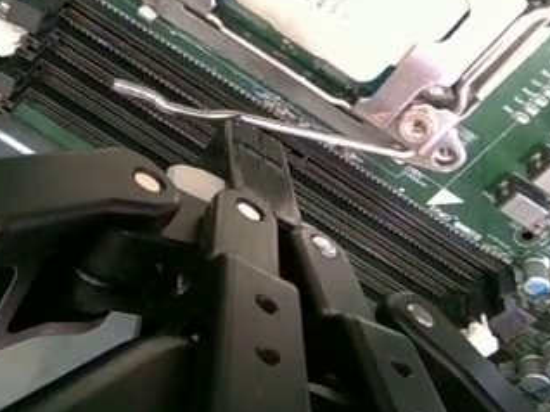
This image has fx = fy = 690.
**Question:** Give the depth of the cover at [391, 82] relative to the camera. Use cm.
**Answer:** 15.7 cm

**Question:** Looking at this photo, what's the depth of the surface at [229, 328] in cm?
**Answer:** 8.6 cm

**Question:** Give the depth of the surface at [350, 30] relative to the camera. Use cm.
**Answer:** 15.1 cm

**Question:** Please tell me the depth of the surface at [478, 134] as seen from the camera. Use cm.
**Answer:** 17.0 cm

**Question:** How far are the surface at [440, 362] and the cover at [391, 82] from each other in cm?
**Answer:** 6.9 cm

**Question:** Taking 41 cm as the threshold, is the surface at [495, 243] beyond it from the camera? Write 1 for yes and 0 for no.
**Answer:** 0

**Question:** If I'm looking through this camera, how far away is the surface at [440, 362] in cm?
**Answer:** 11.3 cm

